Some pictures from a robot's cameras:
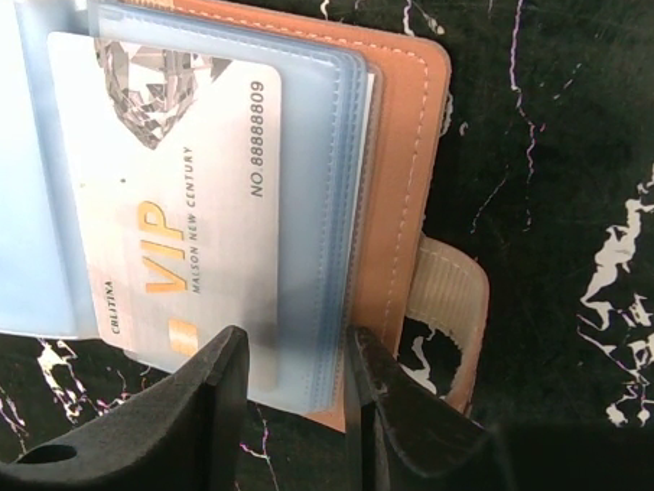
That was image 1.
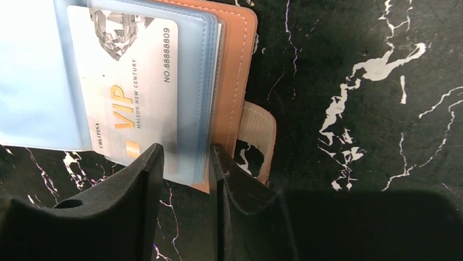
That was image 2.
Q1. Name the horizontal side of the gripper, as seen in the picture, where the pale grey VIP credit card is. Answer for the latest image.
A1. Left.

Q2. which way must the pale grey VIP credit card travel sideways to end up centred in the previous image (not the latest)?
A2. Right.

